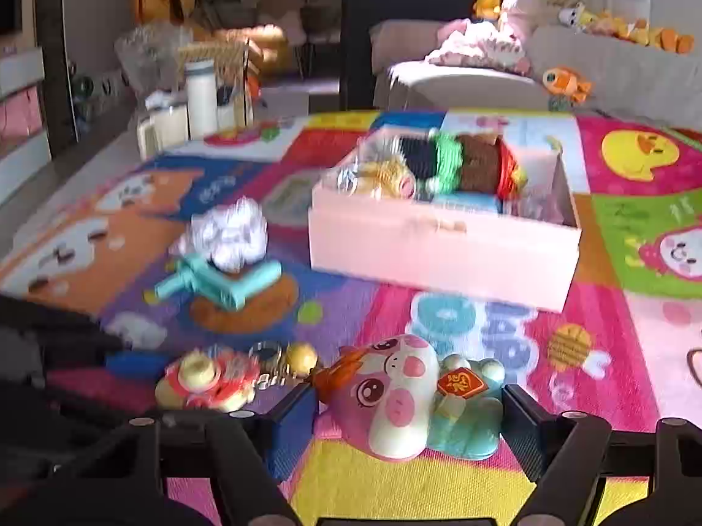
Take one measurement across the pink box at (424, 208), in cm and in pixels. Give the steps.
Actual span ≈ 19.2 cm
Opposite edges: (312, 189), (579, 235)
Span in the image = sqrt((579 - 312)^2 + (235 - 189)^2) = 271 px
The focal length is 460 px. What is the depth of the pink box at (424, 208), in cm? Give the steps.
Distance = focal length * actual span / span in the image = 460 * 19.2 / 271 = 32.6 cm
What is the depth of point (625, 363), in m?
0.287
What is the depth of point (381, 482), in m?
0.208
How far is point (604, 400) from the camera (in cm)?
25.8
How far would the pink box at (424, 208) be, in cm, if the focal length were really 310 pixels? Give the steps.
Distance = focal length * actual span / span in the image = 310 * 19.2 / 271 = 22.0 cm
